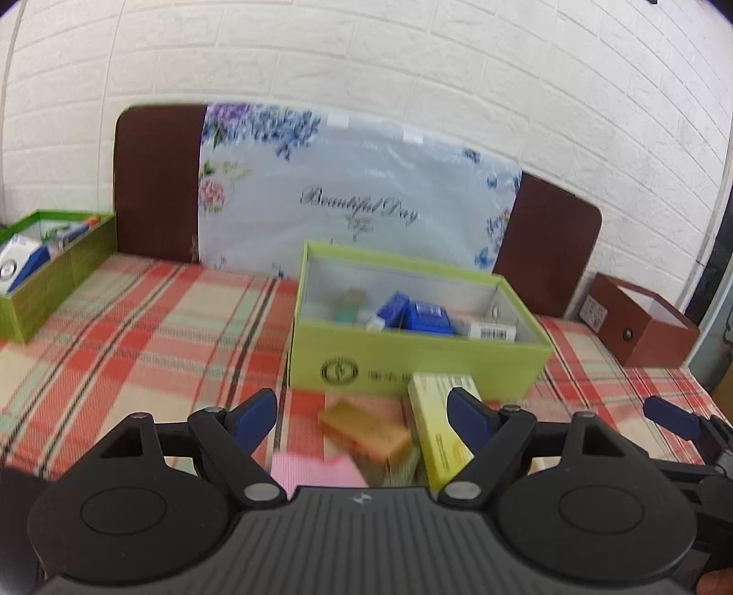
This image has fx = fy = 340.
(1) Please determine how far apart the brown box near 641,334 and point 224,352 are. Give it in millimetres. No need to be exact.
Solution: 666 millimeters.
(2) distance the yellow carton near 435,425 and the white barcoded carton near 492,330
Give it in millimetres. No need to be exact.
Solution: 156 millimeters.
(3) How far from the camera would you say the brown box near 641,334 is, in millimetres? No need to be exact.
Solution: 458 millimeters.
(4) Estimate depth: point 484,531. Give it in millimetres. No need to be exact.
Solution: 47 millimeters.
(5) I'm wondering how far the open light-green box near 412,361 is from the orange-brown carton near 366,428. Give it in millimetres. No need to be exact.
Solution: 83 millimeters.
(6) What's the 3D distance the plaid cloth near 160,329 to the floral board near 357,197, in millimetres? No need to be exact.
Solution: 326 millimeters.
